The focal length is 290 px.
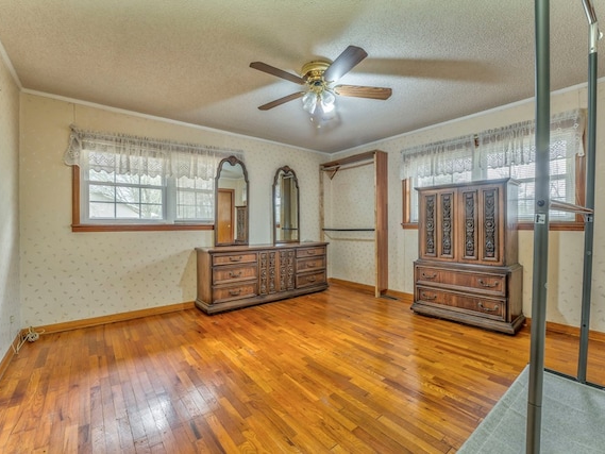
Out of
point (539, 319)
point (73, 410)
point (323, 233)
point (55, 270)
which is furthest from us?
point (323, 233)

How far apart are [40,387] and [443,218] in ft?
12.5

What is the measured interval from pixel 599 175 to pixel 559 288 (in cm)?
112

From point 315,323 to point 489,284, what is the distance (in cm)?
185

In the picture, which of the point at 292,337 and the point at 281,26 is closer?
the point at 281,26

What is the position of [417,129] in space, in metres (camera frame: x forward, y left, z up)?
(3.98, -1.60, 1.36)

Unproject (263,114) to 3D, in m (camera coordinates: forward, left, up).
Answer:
(3.46, 0.46, 1.33)

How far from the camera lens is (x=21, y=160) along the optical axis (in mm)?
2998

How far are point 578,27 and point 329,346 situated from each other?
295 cm

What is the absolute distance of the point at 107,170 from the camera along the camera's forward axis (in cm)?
337

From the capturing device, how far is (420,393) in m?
1.84

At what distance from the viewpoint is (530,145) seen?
9.64 feet

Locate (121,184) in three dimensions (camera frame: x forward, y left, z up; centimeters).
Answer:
(352, 210, 50)

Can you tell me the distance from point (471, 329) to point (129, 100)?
4.30 metres

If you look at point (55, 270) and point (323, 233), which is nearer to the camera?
point (55, 270)

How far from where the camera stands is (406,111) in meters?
3.31

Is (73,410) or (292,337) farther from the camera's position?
(292,337)

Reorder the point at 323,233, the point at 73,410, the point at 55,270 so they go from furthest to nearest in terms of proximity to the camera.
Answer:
the point at 323,233 → the point at 55,270 → the point at 73,410

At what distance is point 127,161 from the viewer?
11.4 ft

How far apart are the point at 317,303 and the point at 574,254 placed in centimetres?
285

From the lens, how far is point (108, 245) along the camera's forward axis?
341cm

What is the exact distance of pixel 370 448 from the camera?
142 cm

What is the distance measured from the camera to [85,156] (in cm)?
329
